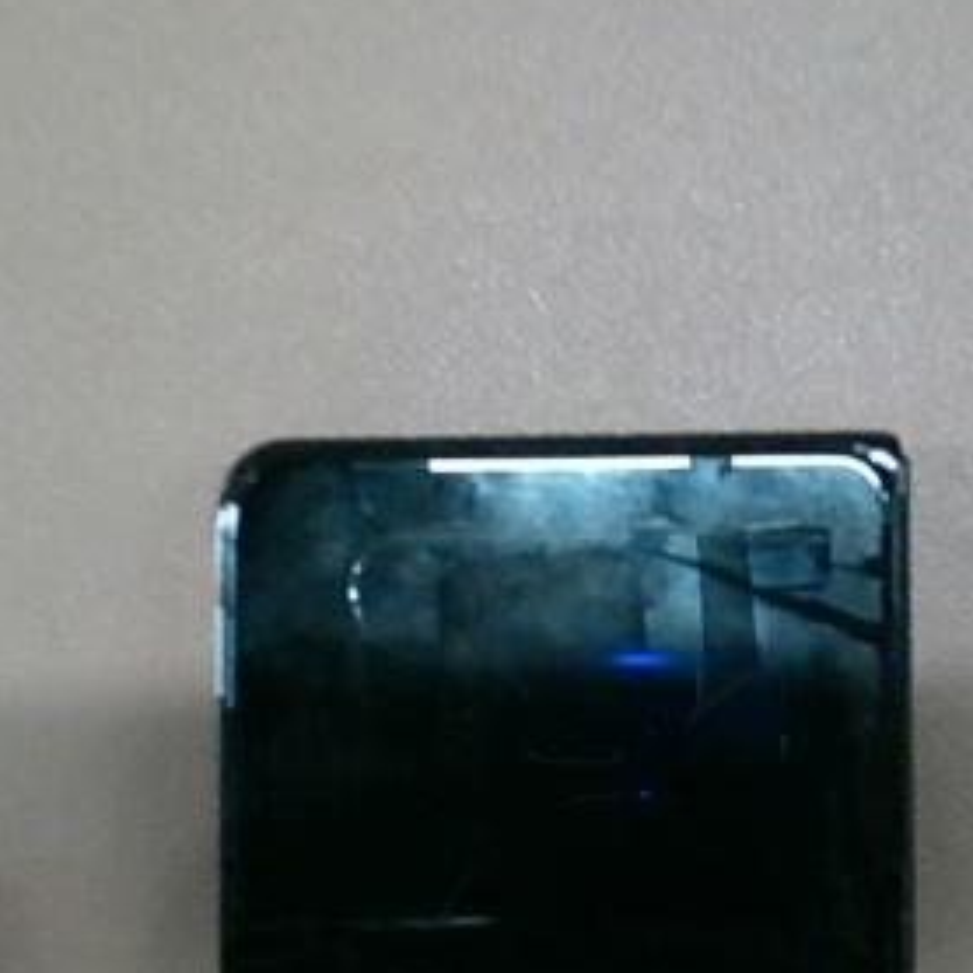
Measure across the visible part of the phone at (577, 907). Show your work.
Physical size ≈ 6.9 cm
Edge pixels: (223, 909), (909, 906)
Size in the image = √((909 - 223)² + (909 - 906)²) = 686 px
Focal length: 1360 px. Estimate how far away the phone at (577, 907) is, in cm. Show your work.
Distance = focal length · physical size / size in the image = 1360 · 6.9 / 686 = 13.7 cm
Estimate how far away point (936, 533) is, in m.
0.146
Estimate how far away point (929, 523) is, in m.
0.146
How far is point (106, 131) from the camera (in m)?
0.150
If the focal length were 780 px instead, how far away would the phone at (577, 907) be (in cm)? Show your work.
Distance = focal length · physical size / size in the image = 780 · 6.9 / 686 = 7.8 cm
